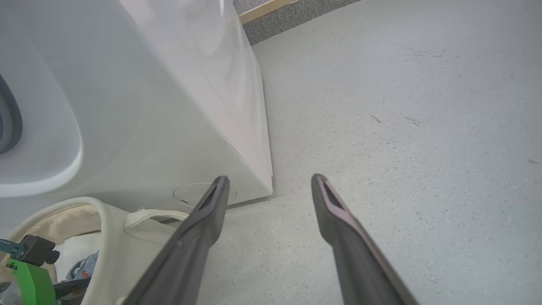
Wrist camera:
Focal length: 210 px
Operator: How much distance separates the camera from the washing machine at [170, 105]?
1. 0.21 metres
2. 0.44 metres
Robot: 1.
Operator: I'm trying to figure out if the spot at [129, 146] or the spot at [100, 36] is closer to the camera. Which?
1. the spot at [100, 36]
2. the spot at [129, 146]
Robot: 1.
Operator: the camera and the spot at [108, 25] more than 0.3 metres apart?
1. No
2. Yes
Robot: 1.
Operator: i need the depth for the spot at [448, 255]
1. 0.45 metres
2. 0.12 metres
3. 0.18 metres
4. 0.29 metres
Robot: 4.
